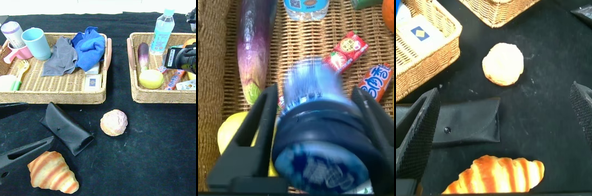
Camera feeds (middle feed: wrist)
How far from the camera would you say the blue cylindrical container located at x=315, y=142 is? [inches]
From where the picture was taken, the blue cylindrical container located at x=315, y=142 is about 2.6 in away.

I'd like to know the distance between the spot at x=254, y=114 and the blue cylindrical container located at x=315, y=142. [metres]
The distance of the spot at x=254, y=114 from the blue cylindrical container located at x=315, y=142 is about 0.042 m.

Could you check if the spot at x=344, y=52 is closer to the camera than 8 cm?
no

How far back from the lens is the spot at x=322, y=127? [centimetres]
The camera is separated from the spot at x=322, y=127 by 7.0 cm.

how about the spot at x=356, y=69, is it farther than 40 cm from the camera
no

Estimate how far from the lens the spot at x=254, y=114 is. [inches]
The spot at x=254, y=114 appears at a camera distance of 3.7 in.

